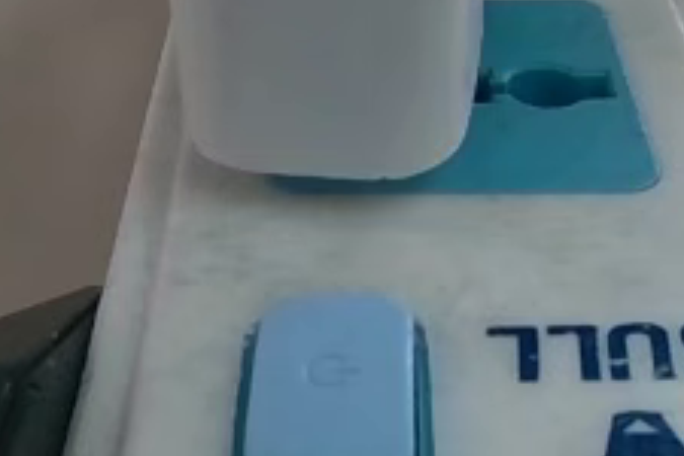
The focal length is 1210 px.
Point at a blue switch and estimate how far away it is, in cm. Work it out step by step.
Location: (332, 372)
Edges: (241, 414), (421, 414)
Apparent span = 421 - 241 = 180 px
Physical span ~ 1.2 cm
Depth = focal length * physical span / apparent span = 1210 * 1.2 / 180 = 8.1 cm
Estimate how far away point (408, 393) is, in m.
0.081
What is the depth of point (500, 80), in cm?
11.6
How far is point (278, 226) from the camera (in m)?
0.101
